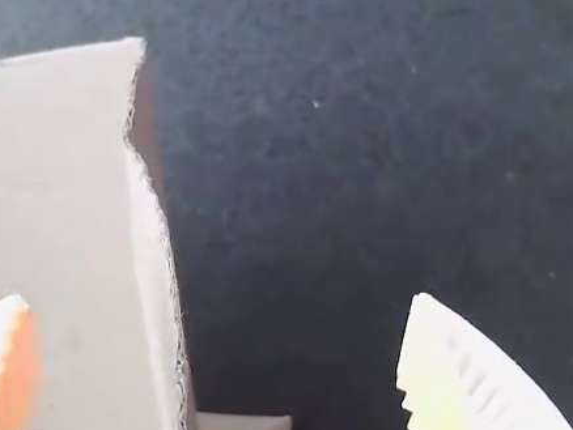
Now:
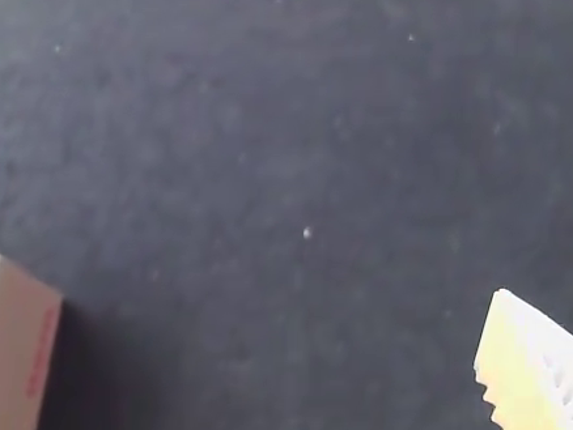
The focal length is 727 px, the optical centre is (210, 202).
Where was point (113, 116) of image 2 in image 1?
[396, 208]
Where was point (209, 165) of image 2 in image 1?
[513, 282]
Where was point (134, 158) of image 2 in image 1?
[423, 269]
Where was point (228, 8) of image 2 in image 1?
[531, 59]
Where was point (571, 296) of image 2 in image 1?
out of view
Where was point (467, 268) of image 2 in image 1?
out of view
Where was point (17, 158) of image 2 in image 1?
[271, 257]
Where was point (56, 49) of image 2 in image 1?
[314, 102]
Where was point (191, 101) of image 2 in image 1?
[493, 192]
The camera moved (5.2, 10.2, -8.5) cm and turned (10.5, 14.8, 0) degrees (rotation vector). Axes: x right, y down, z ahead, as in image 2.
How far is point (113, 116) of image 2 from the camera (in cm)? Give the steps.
Match in image 1: (396, 208)
Lens distortion: too large to triangulate
Depth ≈ 38.1 cm
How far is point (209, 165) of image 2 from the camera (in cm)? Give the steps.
Match in image 1: (513, 282)
Lens distortion: too large to triangulate
Depth ≈ 36.6 cm
